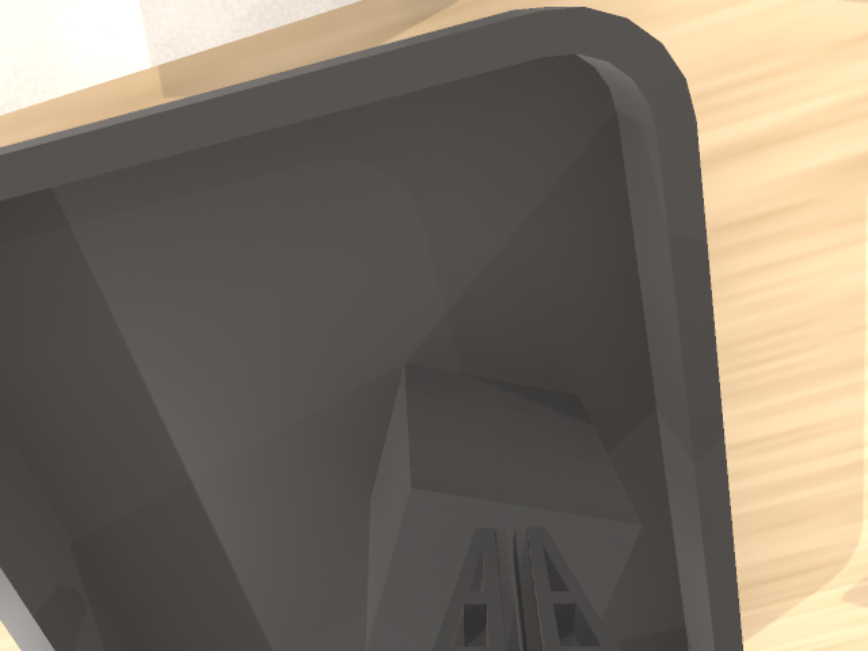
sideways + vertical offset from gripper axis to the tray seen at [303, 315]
left by 4 cm and up by 1 cm

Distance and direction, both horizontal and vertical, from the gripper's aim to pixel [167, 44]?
left by 7 cm and up by 7 cm

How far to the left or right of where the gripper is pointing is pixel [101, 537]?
left by 10 cm

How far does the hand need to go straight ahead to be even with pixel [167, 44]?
7 cm

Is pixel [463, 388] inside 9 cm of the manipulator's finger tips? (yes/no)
yes

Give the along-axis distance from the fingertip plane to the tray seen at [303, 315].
6 cm

